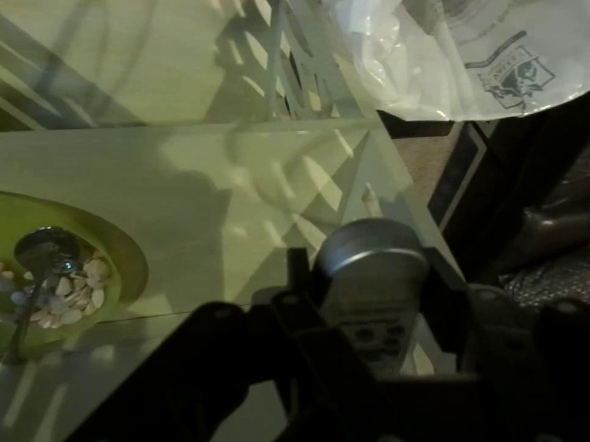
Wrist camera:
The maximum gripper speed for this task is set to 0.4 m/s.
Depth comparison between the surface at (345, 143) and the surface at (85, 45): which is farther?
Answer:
surface at (85, 45)
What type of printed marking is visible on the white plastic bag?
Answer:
Logo
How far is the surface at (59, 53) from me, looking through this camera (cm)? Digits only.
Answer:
53.9
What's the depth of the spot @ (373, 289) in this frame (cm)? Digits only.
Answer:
15.6
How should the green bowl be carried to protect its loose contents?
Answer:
Keep it level and steady.
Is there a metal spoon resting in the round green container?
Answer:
Yes, there is.
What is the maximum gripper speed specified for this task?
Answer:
The maximum gripper speed is 0.4 m/s.
